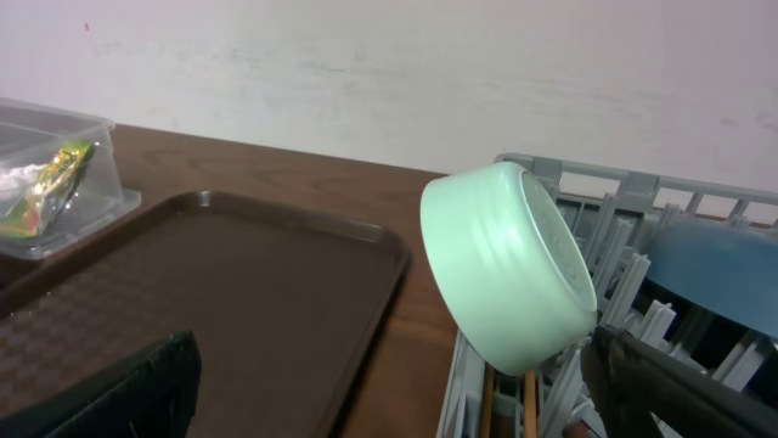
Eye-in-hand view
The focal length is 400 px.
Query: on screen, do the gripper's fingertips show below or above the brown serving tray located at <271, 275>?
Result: below
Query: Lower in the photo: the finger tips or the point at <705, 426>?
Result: the point at <705, 426>
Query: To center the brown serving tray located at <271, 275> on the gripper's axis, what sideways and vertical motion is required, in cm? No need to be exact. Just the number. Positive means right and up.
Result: -11, -14
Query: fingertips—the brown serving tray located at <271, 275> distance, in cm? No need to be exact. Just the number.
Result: 30
